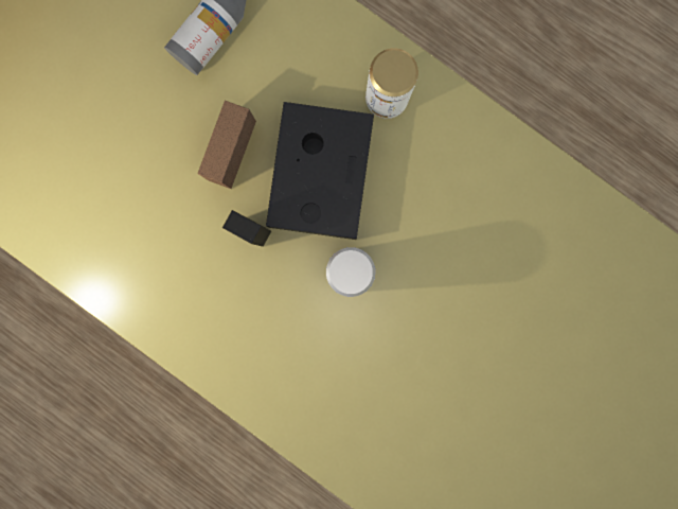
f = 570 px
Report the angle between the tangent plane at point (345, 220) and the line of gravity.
90°.
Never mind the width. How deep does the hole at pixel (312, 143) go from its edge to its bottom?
4 cm.
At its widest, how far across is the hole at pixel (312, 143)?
3 cm.
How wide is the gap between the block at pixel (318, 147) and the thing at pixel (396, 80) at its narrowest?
1 cm.
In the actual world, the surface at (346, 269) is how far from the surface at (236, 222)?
16 cm.
